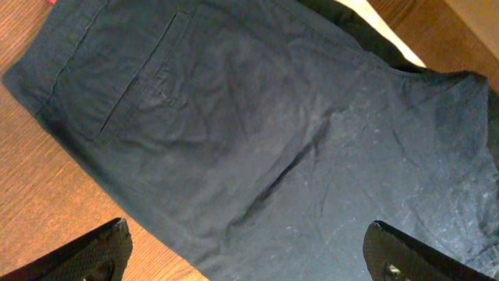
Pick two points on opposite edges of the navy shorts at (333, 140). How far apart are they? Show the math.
Actual size: about 46.1 cm
Opposite edges: (59, 140), (487, 140)
Size in the image = 487 - 59 = 428 px
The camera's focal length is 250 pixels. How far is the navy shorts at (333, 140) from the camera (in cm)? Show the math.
Depth = focal length * actual size / size in the image = 250 * 46.1 / 428 = 26.9 cm
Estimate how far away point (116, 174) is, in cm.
25.2
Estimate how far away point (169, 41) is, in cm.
24.0
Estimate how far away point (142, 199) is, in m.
0.256
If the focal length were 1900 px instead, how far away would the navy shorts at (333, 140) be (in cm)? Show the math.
Depth = focal length * actual size / size in the image = 1900 * 46.1 / 428 = 204.6 cm
